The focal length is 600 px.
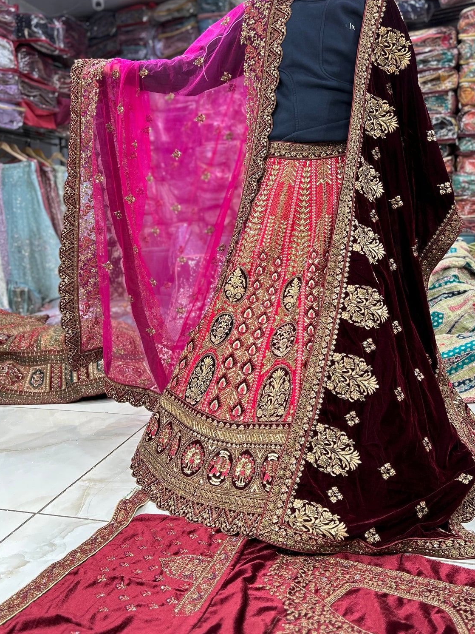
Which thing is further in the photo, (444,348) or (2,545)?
(444,348)

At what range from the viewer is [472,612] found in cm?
108

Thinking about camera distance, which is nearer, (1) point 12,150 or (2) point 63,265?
(2) point 63,265

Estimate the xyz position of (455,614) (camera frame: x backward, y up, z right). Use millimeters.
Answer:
(-1073, -526, 386)

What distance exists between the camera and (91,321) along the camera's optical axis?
6.55 feet

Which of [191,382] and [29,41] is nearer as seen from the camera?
[191,382]

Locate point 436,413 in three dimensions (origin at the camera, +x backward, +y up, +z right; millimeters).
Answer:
(-1500, -240, 498)

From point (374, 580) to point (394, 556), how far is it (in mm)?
126

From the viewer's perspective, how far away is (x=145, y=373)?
6.48 ft

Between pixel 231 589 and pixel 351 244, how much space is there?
2.70 feet

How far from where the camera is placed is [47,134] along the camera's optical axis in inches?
217

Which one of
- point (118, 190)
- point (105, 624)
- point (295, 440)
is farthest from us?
point (118, 190)

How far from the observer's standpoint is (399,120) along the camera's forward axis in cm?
159

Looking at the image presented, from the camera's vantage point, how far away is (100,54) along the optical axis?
5.80m

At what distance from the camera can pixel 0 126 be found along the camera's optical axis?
4.55 metres

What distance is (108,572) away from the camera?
124 cm

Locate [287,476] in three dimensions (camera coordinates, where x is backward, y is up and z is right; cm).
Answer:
(-135, -36, 11)

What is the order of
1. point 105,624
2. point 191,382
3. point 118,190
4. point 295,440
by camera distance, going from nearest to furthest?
point 105,624, point 295,440, point 191,382, point 118,190

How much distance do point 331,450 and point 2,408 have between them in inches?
66.0

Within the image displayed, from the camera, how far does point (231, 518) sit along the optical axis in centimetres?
139

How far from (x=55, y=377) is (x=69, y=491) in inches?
40.6

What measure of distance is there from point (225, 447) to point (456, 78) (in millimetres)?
3593

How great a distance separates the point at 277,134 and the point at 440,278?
69.3 inches
